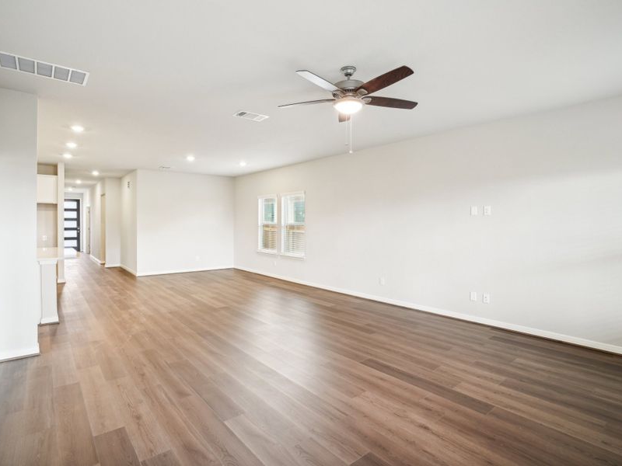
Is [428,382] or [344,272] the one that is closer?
[428,382]

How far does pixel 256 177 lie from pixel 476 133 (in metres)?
5.58

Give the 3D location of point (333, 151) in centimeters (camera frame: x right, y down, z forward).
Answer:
(41, -157, 632)

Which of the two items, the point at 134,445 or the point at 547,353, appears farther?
the point at 547,353

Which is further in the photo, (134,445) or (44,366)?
(44,366)

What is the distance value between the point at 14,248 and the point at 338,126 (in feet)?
13.2

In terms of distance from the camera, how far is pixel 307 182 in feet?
24.0

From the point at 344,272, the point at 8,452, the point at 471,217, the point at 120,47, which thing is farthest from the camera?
the point at 344,272

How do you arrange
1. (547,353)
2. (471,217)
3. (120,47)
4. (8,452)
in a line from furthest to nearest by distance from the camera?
1. (471,217)
2. (547,353)
3. (120,47)
4. (8,452)

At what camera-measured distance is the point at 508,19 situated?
2268 mm

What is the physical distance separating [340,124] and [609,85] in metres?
2.81

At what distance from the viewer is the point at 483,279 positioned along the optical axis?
4.60 metres

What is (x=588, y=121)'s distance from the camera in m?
3.83

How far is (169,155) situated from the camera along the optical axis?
642 centimetres

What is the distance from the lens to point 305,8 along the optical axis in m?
2.08

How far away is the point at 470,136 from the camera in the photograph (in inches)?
185

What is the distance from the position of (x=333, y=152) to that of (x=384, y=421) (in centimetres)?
500

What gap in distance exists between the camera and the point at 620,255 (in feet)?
12.0

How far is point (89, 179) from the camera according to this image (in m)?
10.0

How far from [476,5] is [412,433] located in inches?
110

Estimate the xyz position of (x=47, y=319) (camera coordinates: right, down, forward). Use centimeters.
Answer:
(-360, 118, 430)

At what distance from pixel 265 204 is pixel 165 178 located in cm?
272

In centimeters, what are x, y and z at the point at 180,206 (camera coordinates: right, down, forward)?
(-353, -73, 867)
